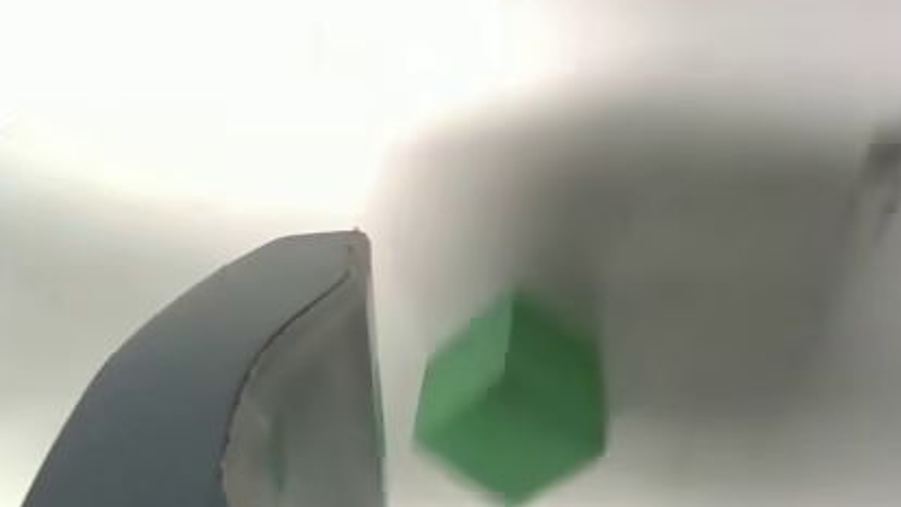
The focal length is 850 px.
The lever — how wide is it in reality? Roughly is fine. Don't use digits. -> not in this picture
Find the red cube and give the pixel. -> not visible
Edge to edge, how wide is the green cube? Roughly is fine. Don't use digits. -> six centimetres
